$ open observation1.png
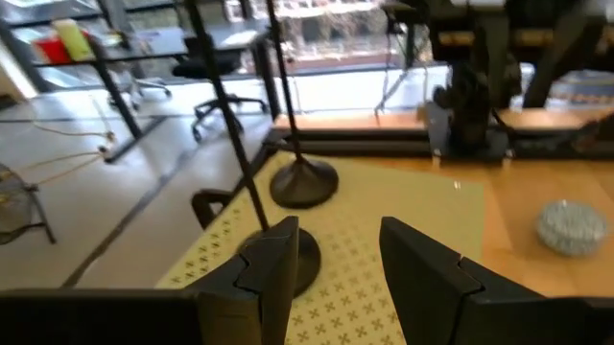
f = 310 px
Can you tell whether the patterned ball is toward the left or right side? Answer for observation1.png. right
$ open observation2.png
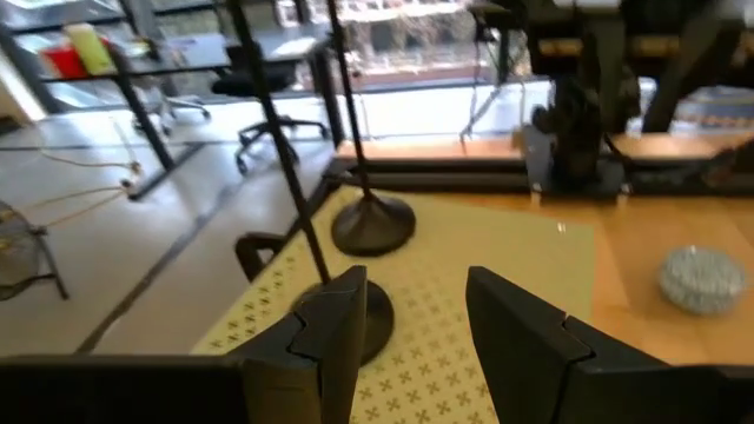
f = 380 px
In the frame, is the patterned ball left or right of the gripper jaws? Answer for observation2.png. right
